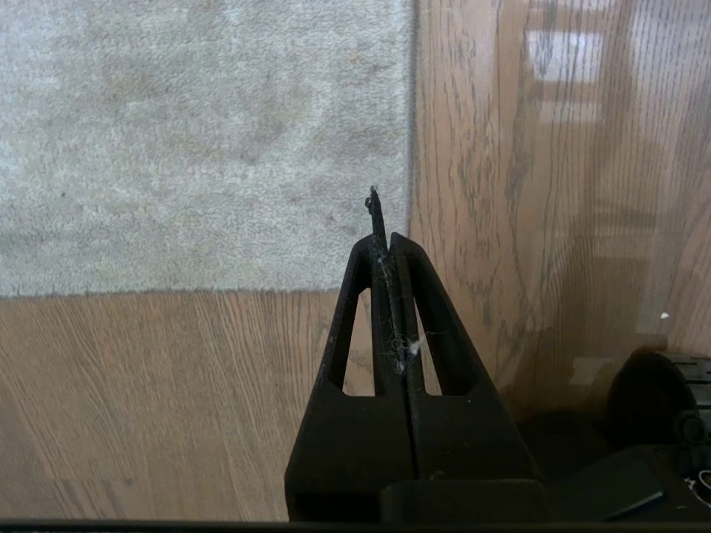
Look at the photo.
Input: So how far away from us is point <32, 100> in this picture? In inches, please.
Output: 17.0 in
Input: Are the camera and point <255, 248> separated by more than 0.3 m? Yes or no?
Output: Yes
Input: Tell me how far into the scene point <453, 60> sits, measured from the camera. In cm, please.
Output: 42.4 cm
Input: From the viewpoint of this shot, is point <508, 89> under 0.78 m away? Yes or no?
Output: Yes
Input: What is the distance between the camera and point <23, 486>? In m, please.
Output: 0.658 m
